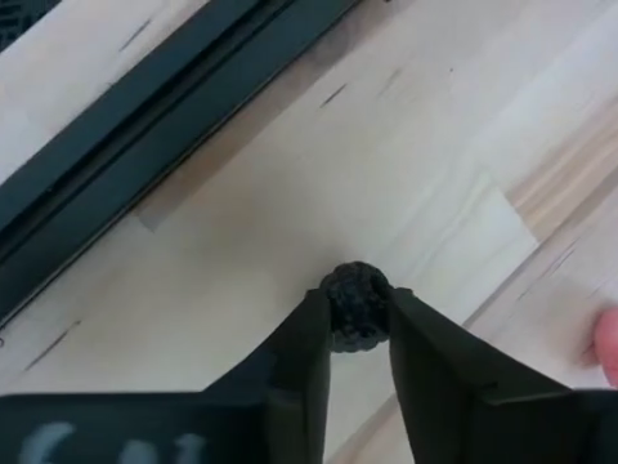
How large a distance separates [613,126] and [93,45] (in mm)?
147

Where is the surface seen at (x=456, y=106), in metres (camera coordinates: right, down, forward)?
(0.041, -0.035, 0.115)

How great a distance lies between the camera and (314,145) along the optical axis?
0.109 metres

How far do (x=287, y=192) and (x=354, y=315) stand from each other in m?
0.036

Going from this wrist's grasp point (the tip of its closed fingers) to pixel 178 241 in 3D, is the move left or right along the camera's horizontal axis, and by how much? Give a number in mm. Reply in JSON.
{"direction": "left", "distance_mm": 45}

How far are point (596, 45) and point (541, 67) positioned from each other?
0.020m

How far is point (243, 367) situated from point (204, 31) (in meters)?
0.070

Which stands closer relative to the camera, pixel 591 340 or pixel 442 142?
pixel 442 142

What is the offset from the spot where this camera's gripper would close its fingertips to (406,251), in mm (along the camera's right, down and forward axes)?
(15, -14, 9)

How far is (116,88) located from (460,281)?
104 millimetres

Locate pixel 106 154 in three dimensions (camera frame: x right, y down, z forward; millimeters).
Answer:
(-44, -17, 92)

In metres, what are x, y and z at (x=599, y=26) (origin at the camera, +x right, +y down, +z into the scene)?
(0.086, -0.061, 0.121)

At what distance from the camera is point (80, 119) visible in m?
0.089

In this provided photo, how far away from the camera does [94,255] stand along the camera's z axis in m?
0.101

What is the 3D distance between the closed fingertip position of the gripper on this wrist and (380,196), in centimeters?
3.1

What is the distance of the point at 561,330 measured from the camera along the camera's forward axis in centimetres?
13.4

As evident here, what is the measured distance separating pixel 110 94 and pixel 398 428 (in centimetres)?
12.0

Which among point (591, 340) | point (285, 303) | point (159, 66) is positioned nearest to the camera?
point (159, 66)

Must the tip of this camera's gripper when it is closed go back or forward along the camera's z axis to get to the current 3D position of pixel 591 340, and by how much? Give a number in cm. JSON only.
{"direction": "forward", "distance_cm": 2.8}

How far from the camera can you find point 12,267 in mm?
89

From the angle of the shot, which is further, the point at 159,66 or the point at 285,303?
the point at 285,303

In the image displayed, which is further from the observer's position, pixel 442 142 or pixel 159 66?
pixel 442 142

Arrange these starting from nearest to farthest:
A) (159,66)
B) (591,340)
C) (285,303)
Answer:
(159,66)
(285,303)
(591,340)

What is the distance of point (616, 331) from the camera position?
134mm

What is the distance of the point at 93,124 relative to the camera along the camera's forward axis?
9.0 cm

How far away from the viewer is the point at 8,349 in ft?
0.329

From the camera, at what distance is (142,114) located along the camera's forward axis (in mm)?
92
